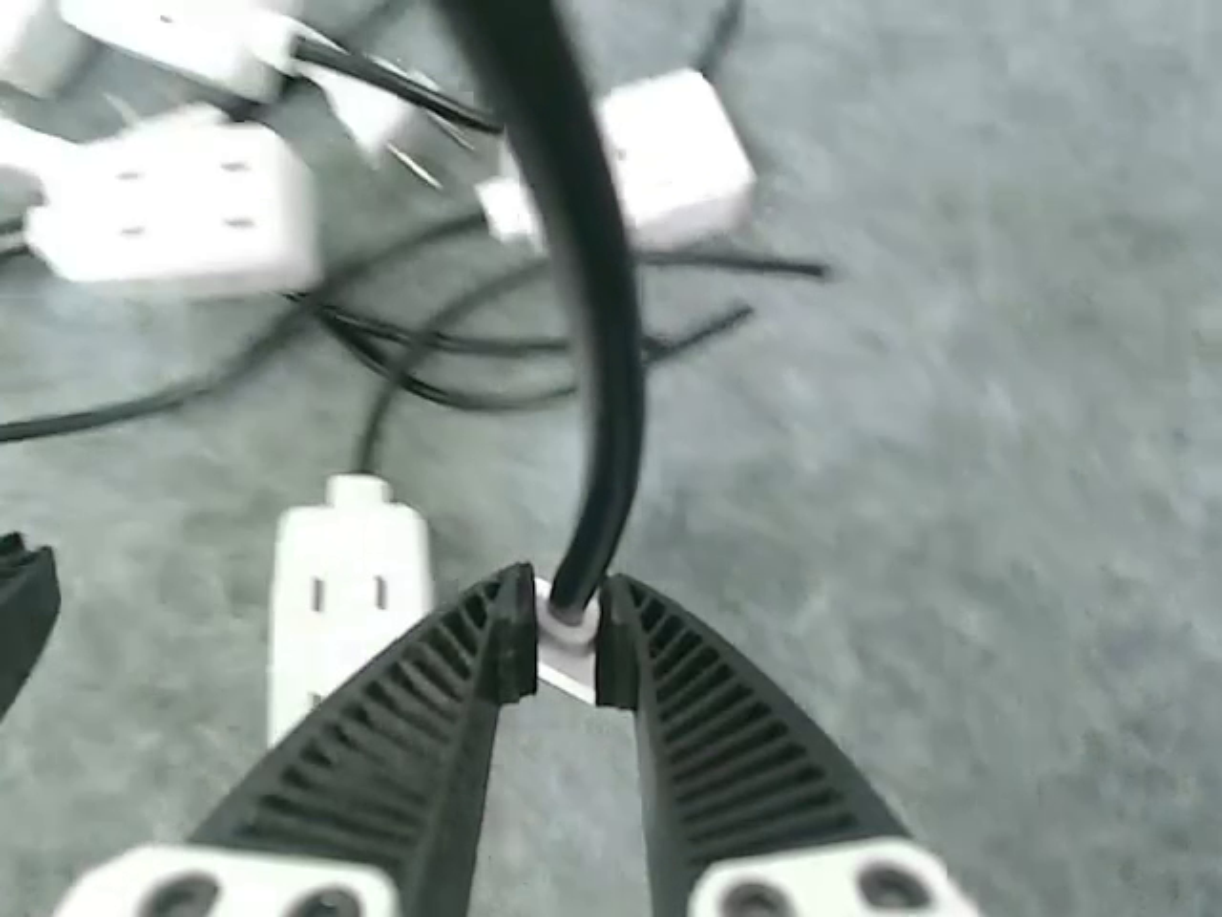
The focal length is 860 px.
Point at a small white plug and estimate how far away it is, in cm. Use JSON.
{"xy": [201, 211], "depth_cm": 17.7}
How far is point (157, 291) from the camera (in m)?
0.186
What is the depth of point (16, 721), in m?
0.189
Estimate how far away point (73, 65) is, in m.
0.221
